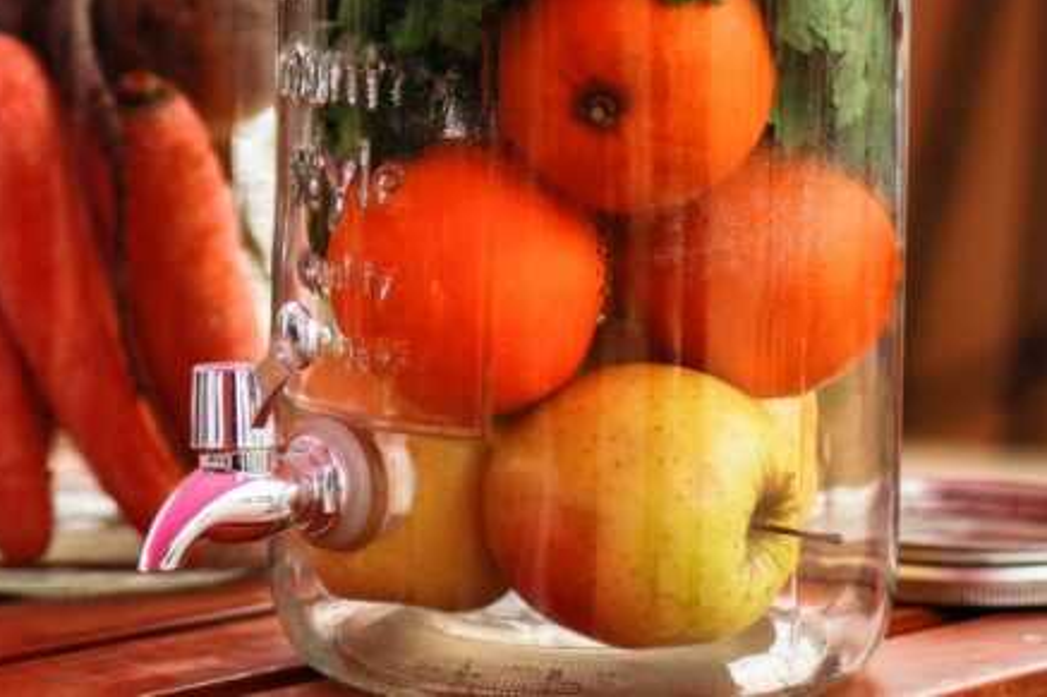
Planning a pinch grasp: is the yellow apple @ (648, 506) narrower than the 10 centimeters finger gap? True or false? True
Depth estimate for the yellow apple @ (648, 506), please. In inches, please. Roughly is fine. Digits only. 47
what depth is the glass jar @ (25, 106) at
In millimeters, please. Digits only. 1339
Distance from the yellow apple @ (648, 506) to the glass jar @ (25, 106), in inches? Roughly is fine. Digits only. 9
